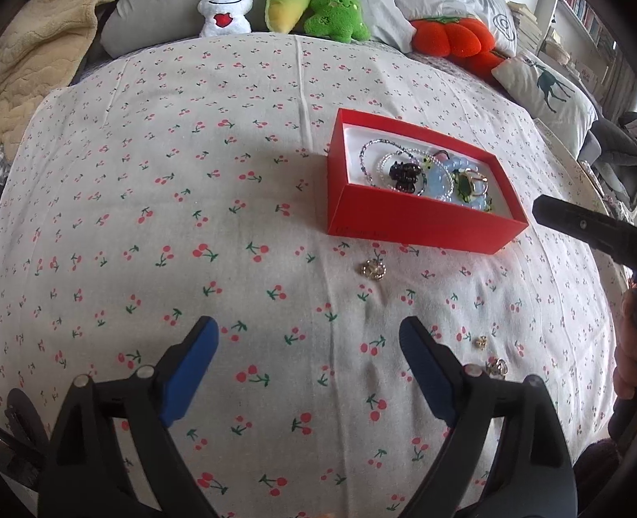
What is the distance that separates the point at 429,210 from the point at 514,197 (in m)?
0.12

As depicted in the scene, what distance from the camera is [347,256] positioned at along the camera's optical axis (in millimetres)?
182

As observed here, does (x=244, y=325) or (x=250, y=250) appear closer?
(x=244, y=325)

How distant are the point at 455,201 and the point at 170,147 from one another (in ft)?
0.88

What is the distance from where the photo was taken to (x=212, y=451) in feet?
0.33

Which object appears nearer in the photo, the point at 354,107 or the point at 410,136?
the point at 410,136

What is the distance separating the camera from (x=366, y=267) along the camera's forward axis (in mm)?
180

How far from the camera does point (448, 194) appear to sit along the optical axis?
17.5 centimetres

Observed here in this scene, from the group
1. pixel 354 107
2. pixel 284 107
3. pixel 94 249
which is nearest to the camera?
pixel 94 249

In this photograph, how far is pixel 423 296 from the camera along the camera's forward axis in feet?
0.57

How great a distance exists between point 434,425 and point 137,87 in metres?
0.51

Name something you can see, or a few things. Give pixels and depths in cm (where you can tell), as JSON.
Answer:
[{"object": "ring", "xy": [498, 366]}, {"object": "red box", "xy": [416, 225], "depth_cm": 17.4}]

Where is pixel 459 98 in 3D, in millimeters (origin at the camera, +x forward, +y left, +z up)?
(350, -275, 303)

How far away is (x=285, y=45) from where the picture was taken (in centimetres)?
28.9

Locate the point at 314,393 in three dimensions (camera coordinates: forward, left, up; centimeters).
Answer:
(13.1, 0.2, -7.8)

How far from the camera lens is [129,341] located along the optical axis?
0.389ft

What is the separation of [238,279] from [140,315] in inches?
2.80

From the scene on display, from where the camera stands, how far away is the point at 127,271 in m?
0.14
